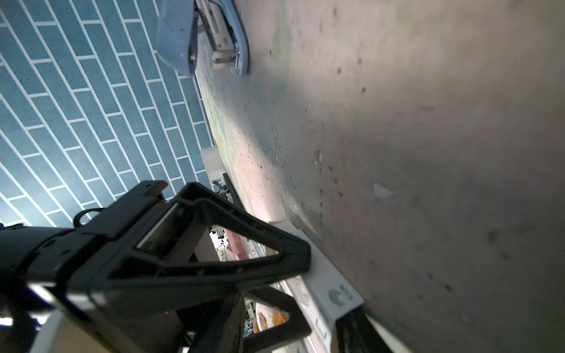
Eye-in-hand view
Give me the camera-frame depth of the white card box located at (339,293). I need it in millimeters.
84 millimetres

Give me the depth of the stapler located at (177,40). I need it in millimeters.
105 millimetres

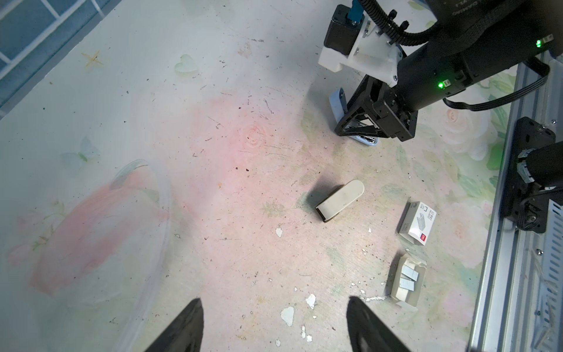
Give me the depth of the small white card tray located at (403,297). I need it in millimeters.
272 millimetres

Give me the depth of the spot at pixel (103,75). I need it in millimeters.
299 millimetres

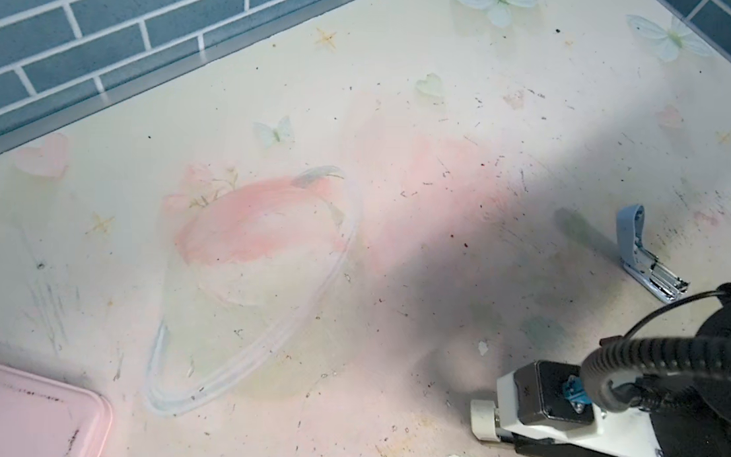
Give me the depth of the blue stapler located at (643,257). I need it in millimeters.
484 millimetres

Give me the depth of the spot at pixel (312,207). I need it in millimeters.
445 millimetres

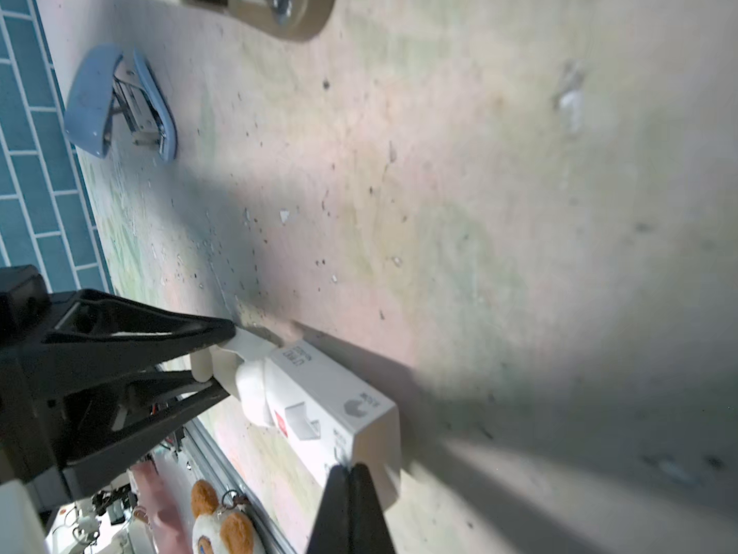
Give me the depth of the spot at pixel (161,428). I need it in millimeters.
154 millimetres

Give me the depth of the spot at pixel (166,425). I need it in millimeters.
155 millimetres

